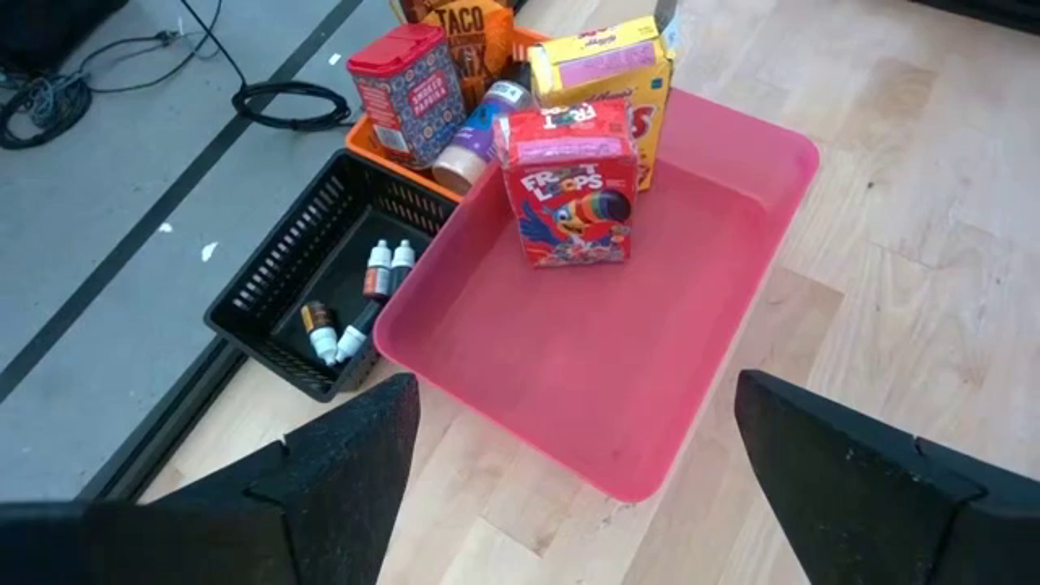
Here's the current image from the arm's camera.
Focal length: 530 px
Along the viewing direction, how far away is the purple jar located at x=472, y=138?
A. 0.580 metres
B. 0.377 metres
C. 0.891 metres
B
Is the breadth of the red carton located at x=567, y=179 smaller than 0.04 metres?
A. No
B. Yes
A
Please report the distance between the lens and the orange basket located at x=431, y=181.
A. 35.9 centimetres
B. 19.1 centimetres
A
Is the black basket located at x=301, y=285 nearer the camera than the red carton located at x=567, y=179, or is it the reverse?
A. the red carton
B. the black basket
A
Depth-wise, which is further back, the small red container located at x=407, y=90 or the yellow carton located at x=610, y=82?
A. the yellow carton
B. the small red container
B
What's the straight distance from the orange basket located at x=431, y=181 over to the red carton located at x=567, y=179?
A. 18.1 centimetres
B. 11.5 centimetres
B
